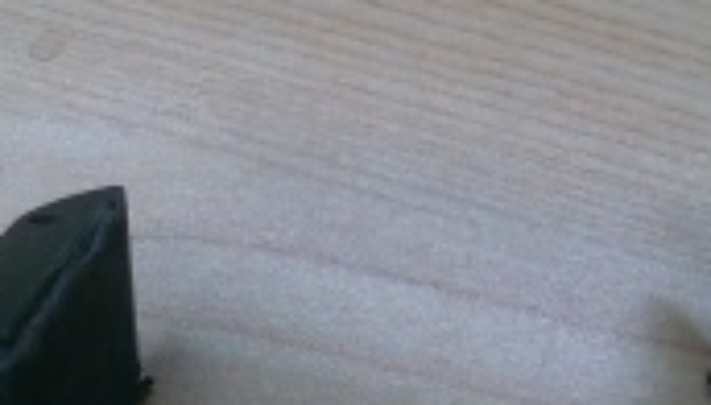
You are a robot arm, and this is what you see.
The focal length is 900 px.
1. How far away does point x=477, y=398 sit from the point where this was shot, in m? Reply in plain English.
Around 0.104 m.
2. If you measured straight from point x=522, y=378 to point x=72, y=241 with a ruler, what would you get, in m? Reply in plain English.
I'd say 0.055 m.
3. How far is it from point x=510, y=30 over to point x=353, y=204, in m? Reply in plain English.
Close to 0.037 m.
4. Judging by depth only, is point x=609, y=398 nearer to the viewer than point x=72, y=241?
no
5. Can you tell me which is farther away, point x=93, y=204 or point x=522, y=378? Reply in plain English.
Point x=522, y=378 sits farther back.
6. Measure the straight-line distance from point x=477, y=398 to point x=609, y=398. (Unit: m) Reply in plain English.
Just about 0.015 m.
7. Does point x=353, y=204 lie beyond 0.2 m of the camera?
no
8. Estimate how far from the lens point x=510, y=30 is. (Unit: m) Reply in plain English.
Somewhere near 0.130 m.
